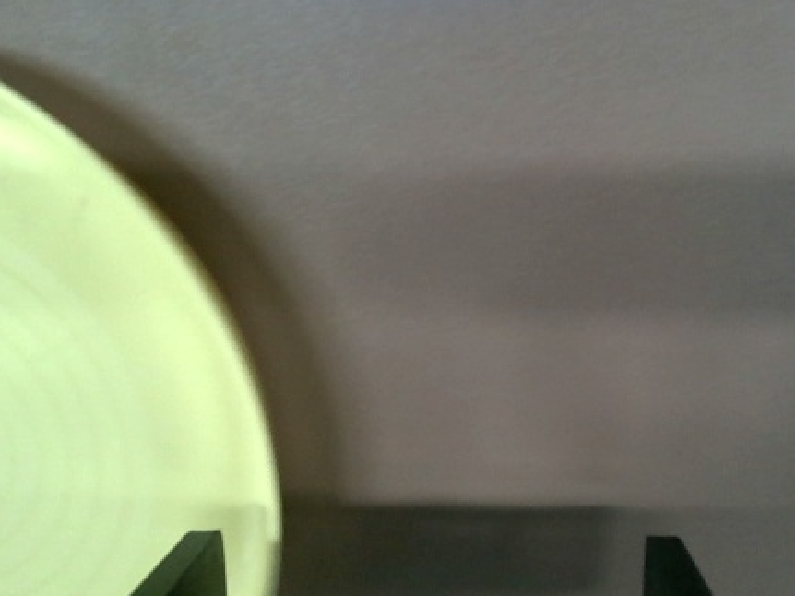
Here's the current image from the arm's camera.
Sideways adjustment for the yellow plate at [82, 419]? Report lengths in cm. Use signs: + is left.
8.0
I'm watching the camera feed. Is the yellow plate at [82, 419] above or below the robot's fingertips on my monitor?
above
